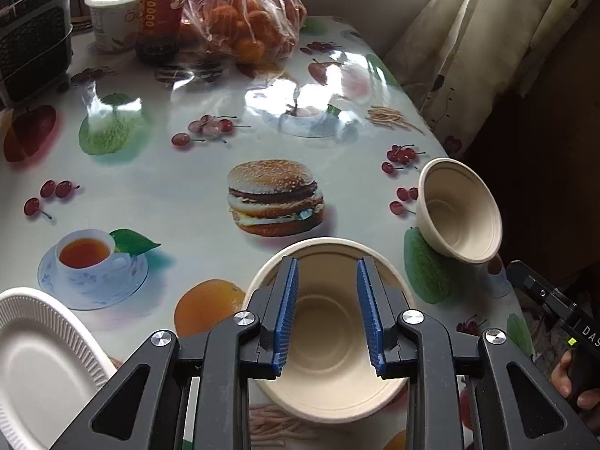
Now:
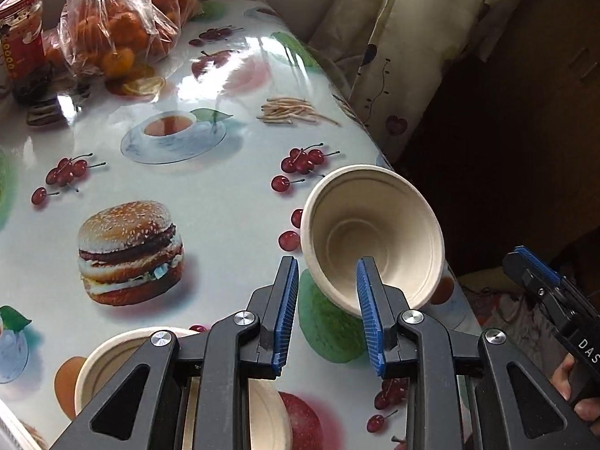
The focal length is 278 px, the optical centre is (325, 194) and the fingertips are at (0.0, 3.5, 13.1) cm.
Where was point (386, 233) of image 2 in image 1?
[460, 214]
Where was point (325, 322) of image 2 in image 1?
[421, 270]
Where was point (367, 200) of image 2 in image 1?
[450, 187]
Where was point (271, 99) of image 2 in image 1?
[375, 106]
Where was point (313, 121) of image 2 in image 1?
[406, 127]
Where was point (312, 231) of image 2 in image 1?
[424, 199]
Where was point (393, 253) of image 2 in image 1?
[465, 229]
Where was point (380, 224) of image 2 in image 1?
[456, 207]
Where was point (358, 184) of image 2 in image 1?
[446, 173]
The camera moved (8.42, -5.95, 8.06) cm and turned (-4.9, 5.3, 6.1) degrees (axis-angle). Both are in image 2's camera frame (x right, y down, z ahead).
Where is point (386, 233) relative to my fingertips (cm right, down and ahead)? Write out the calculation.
In image 1: (460, 214)
Lens distortion: large, but it has little effect on this depth
Without the rotation = (460, 214) rotated by (4.9, -5.3, -6.1) degrees = (430, 177)
Parallax in y = 177 - 233 = -56 px
Pixels from centre = 177 - 194 = -17 px
Depth = (focal length × move down - pixels from centre × move ahead) / parallax = (278 × (-5.95) - (-17) × 8.06) / (-56) = (-1654.1 - (-137.02)) / (-56) = -1517.08 / (-56) = 27.1 cm
Right of the camera ≈ 6.1 cm
Down from the camera ≈ 3.8 cm
From the fingertips = (right, down, depth) - fingertips = (6.1, 3.8, 27.1) - (0.0, 3.5, 13.1) = (6.1, 0.3, 14.0) cm
Between the fingers? no
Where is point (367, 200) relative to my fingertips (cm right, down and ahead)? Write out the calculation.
In image 1: (450, 187)
Lens distortion: too large to triangulate
Depth ≈ 25.5 cm
Right of the camera = (x - centre x) × depth / focal length = (367 - 325) × 25.5 / 278 = 3.9 cm
Down from the camera = (y - centre y) × depth / focal length = (200 - 194) × 25.5 / 278 = 0.6 cm
From the fingertips = (right, down, depth) - fingertips = (3.9, 0.6, 25.5) - (0.0, 3.5, 13.1) = (3.9, -2.9, 12.4) cm
Between the fingers? no
